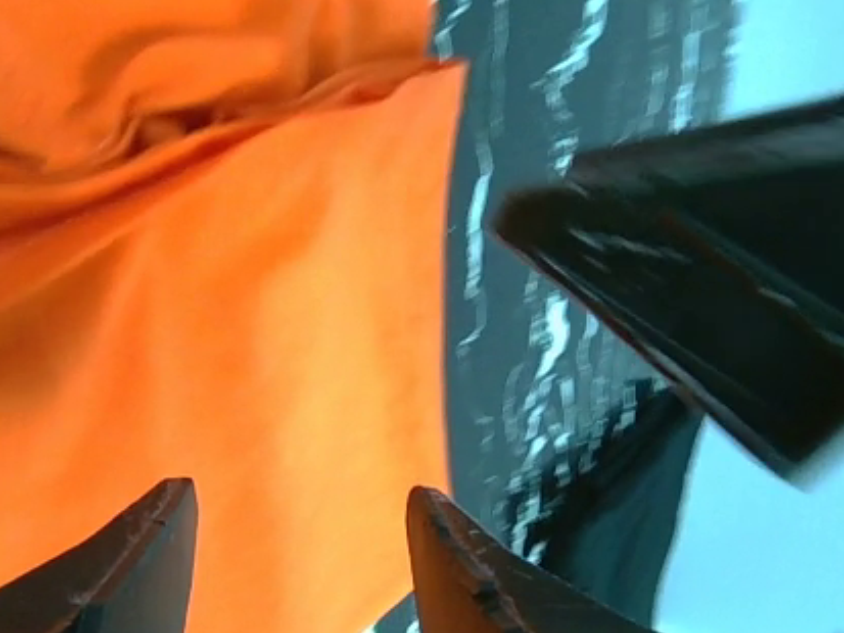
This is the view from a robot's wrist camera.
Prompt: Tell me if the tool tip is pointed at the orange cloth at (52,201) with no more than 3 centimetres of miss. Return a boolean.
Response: false

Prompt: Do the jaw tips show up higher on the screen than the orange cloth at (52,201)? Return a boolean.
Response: false

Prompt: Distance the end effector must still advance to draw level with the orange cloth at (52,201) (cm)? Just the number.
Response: 4.4

